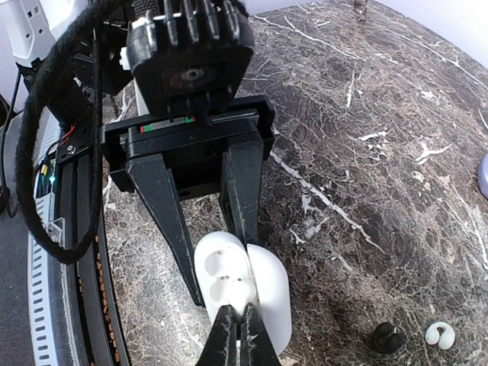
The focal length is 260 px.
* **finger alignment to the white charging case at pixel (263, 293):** right: 1.1 centimetres, then up: 0.3 centimetres
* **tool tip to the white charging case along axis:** 0.9 centimetres
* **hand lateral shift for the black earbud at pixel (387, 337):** right: 11.6 centimetres
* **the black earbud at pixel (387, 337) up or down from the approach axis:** down
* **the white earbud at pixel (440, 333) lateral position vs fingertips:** right: 17.0 centimetres
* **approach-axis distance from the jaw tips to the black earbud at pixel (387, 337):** 2.7 centimetres
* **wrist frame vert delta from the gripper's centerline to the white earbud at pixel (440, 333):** down: 8.9 centimetres
